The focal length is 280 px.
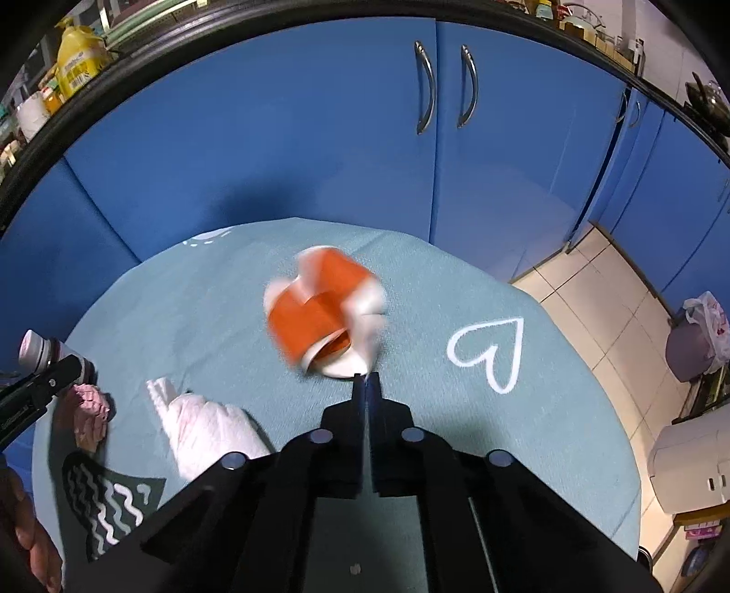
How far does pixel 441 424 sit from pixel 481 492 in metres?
0.057

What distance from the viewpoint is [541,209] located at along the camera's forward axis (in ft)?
1.835

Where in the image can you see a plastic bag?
[716,333]

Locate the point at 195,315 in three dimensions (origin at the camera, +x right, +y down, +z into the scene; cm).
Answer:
(-11.5, 0.4, 16.6)

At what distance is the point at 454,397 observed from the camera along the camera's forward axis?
0.414 feet

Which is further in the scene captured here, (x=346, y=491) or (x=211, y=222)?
(x=211, y=222)

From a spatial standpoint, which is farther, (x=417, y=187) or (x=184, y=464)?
(x=417, y=187)

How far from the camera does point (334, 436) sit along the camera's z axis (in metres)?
0.080

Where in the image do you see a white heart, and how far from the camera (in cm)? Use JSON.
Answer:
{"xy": [493, 351], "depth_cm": 13.6}

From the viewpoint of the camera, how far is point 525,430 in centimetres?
11.2

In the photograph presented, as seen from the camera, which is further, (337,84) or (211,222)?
(211,222)

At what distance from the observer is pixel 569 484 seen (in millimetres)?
92

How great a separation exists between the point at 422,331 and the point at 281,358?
0.077 meters

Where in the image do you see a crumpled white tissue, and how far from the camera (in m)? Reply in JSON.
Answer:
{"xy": [205, 424], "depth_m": 0.102}

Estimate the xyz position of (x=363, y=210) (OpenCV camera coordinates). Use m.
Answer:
(-0.001, -0.123, 0.333)

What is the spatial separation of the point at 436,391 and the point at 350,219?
0.258 m

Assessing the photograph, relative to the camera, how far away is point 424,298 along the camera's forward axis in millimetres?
157

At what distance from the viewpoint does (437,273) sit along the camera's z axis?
166 mm

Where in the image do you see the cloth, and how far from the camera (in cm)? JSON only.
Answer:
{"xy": [456, 434], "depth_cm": 11.7}

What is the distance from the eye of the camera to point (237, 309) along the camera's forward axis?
0.543 ft

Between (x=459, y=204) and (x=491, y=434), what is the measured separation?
0.384 meters
